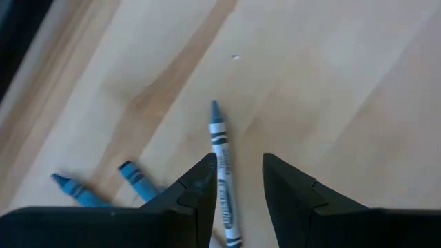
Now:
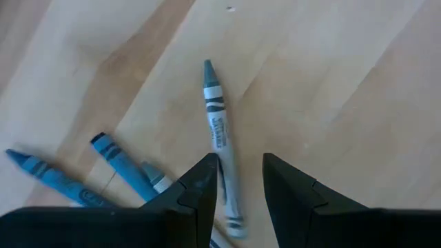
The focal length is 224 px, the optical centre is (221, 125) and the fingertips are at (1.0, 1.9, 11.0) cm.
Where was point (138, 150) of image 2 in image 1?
[157, 176]
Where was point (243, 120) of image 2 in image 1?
[245, 151]
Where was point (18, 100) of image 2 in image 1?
[64, 134]
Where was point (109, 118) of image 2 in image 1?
[135, 148]
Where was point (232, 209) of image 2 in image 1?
[233, 231]
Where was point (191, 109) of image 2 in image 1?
[201, 142]
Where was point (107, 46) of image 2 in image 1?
[133, 90]
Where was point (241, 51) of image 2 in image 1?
[243, 92]
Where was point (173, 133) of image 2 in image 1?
[186, 161]
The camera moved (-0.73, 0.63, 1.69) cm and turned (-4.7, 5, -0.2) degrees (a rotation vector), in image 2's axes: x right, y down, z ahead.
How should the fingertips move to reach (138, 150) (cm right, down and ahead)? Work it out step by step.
Same point in image 1: (157, 176)
Lens distortion: small
Corrected for the turn = (157, 176) rotated by (4.7, -5, 0.2) degrees = (136, 158)
Disparity in y = 158 - 150 = 8 px, too small to triangulate
Depth ~ 11.2 cm
Right of the camera = (x - centre x) * depth / focal length = (138 - 221) * 11.2 / 224 = -4.1 cm
Down from the camera = (y - centre y) * depth / focal length = (150 - 125) * 11.2 / 224 = 1.2 cm
From the fingertips = (right, down, depth) - fingertips = (-4.1, 1.2, 11.2) - (1.0, 1.9, 11.0) = (-5.1, -0.7, 0.2) cm
Between the fingers? no
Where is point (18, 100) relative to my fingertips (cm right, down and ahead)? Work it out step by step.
Same point in image 1: (64, 134)
Lens distortion: small
Corrected for the turn = (64, 134) rotated by (4.7, -5, 0.2) degrees = (33, 115)
Disparity in x = 33 - 18 = 15 px
Pixels from centre = 33 - 221 = -188 px
Depth = (focal length * move right - pixels from centre * move ahead) / disparity = (224 * (-0.73) - (-188) * 1.69) / 15 = (-163.52 - (-317.72)) / 15 = 154.2 / 15 = 10.3 cm
Right of the camera ~ -9.5 cm
Down from the camera ~ -1.2 cm
From the fingertips = (right, down, depth) - fingertips = (-9.5, -1.2, 10.3) - (1.0, 1.9, 11.0) = (-10.5, -3.1, -0.7) cm
Between the fingers? no
